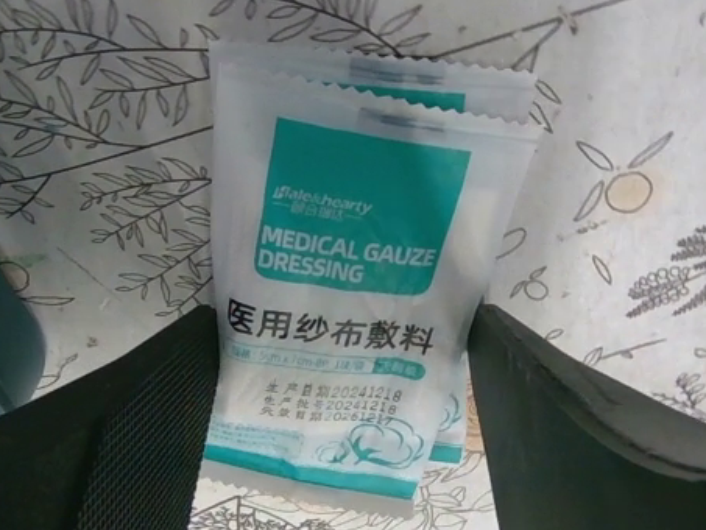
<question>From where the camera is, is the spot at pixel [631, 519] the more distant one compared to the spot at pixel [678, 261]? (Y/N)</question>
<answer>N</answer>
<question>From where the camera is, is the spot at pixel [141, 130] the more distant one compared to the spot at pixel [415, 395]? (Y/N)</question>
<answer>N</answer>
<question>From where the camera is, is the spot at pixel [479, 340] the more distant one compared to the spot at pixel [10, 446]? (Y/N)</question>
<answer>Y</answer>
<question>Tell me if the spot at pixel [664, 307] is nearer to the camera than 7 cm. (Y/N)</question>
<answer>N</answer>
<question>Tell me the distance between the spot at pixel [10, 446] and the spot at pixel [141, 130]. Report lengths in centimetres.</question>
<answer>7</answer>
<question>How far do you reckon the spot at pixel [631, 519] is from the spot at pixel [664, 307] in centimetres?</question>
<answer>10</answer>
